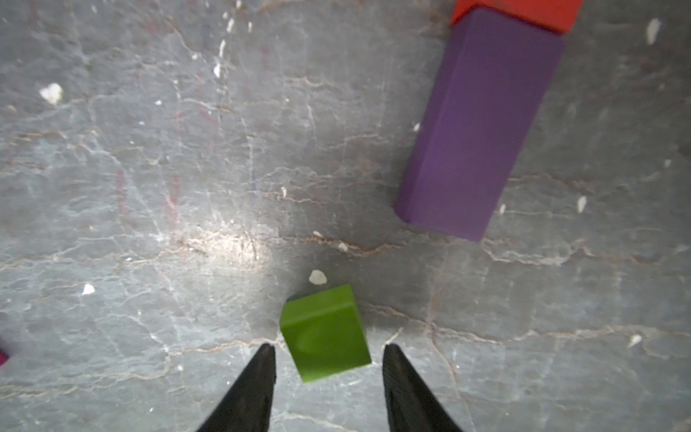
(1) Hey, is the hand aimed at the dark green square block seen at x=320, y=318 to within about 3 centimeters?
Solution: Yes
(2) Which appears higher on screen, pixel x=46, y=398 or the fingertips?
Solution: The fingertips
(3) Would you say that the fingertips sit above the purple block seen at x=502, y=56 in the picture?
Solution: No
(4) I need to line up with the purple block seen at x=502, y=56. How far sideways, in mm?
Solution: Right by 47 millimeters
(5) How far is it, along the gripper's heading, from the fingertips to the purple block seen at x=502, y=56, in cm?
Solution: 1.9 centimeters
